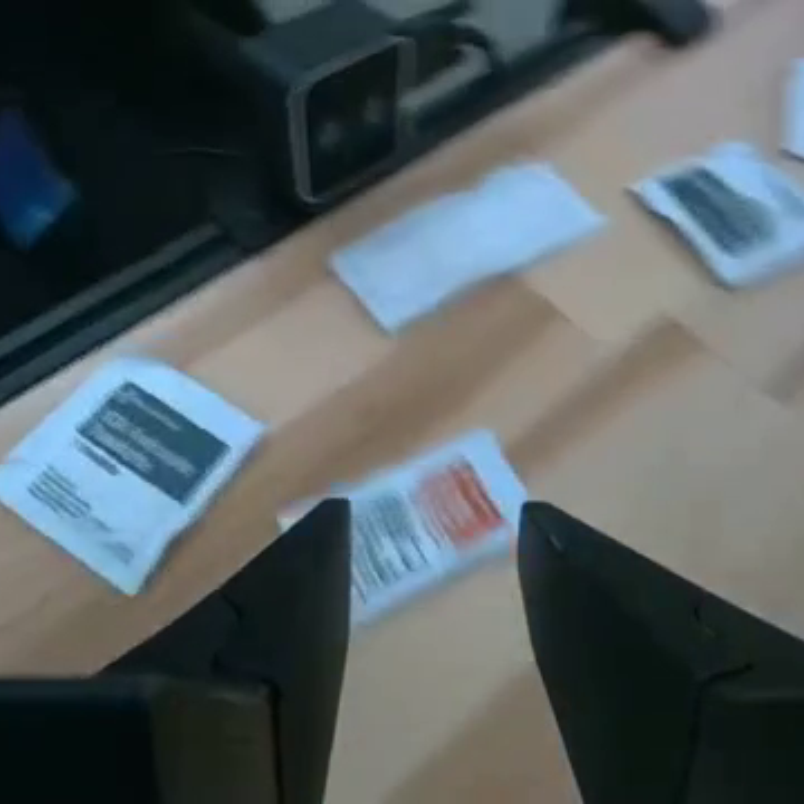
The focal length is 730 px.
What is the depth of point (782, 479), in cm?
19.5
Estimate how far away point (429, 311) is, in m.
0.221
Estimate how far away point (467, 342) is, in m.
0.215
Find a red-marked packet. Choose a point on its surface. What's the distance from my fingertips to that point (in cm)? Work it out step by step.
Where the fingertips would meet: pixel (440, 529), depth ≈ 10.9 cm
Red-marked packet: pixel (420, 525), depth ≈ 18.6 cm
Forward = object depth − fingertip depth = 18.6 − 10.9 = 7.7 cm
Right of the fingertips ≈ 0.3 cm
Down from the fingertips ≈ 1.2 cm
Total distance = √(forward² + right² + down²) = √(7.7² + 0.3² + 1.2²) = 7.8 cm
